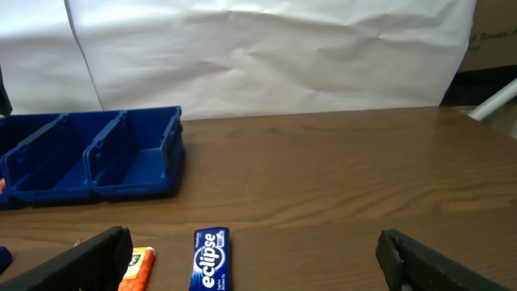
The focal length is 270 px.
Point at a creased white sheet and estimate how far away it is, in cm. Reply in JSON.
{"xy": [47, 80], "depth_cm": 53.6}
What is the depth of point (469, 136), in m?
0.515
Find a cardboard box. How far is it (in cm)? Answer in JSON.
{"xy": [493, 44], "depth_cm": 63.1}
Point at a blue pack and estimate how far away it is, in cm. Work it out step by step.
Location: (211, 267)
Edges: (194, 259), (229, 259)
Size in pixels = 229 - 194 = 35 px
Actual size ~ 3.5 cm
Depth = focal length * actual size / size in pixels = 270 * 3.5 / 35 = 27.0 cm
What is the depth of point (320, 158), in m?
0.458
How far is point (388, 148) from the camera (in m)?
0.483
